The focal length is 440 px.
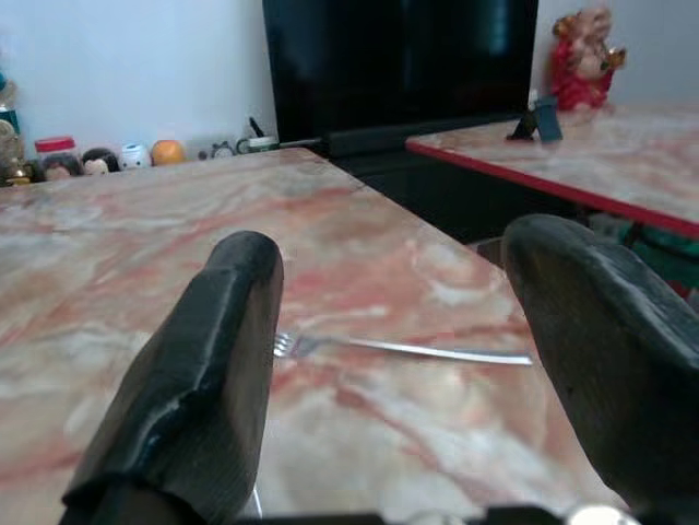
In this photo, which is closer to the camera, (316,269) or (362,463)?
(362,463)

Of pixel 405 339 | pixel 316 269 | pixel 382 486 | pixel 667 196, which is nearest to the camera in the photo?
pixel 382 486

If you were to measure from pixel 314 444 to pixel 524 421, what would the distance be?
0.111 metres

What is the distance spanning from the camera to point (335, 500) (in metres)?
0.194

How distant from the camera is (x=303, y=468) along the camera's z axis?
8.27 inches

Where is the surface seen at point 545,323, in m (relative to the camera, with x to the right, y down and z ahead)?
(0.038, 0.013, 0.086)

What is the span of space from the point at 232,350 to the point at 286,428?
19.2 centimetres

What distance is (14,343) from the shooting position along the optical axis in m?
0.323

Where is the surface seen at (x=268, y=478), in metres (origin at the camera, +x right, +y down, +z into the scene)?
(-0.039, 0.105, 0.205)

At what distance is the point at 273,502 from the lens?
0.194 metres

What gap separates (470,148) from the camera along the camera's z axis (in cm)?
101.4

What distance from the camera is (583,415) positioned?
74 millimetres

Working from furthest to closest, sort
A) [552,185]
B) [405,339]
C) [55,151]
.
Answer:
[55,151] → [552,185] → [405,339]

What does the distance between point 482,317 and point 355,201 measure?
1.123ft

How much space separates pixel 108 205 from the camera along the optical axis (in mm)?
681

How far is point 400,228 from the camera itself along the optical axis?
0.519m

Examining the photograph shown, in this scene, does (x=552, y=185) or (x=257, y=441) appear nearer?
(x=257, y=441)

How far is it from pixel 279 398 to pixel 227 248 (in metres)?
0.192

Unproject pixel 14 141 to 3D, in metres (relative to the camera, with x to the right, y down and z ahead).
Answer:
(-0.971, -0.327, 1.265)

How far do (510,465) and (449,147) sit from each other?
3.023ft

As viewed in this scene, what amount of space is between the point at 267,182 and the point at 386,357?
55.3 centimetres

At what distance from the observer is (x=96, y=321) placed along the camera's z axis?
34.8 cm
